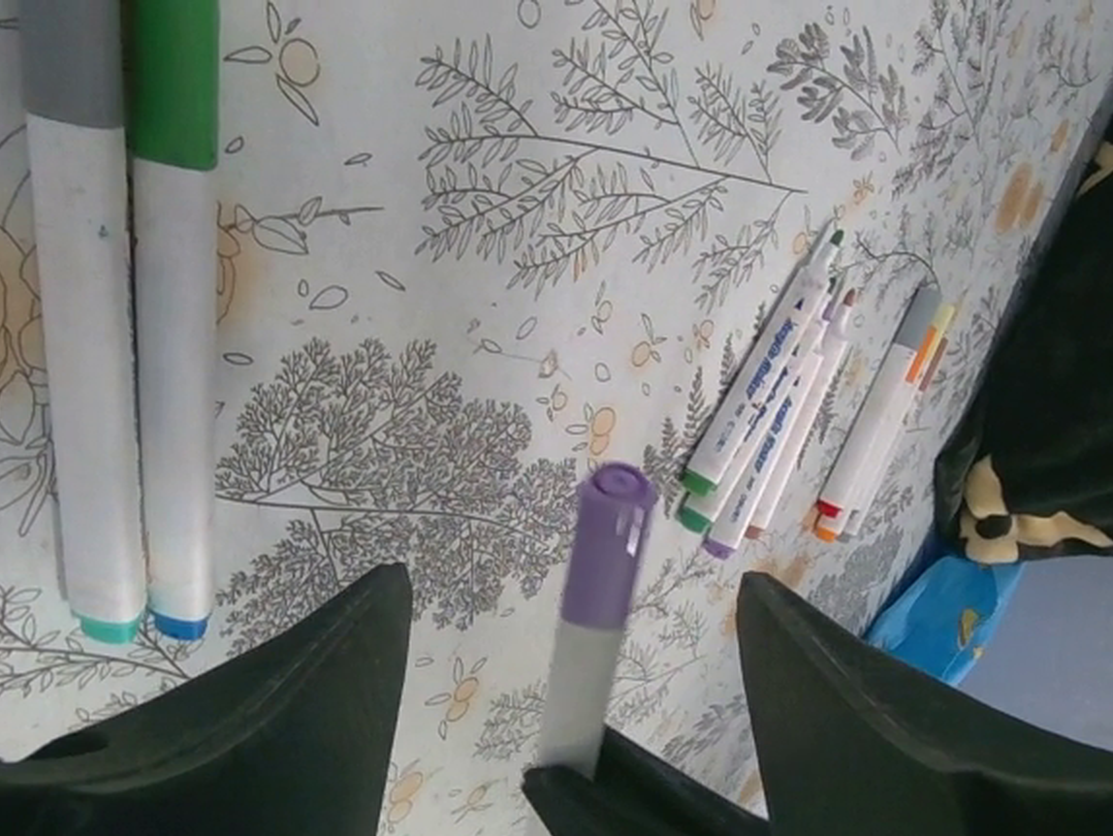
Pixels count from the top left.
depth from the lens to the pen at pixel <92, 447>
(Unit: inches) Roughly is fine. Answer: 5 inches
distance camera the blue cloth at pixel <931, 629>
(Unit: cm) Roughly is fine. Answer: 63 centimetres
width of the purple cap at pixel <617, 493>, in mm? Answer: 12 millimetres
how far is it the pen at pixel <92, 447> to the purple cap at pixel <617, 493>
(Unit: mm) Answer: 88 millimetres
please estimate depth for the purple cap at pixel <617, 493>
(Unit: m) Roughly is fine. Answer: 0.14 metres
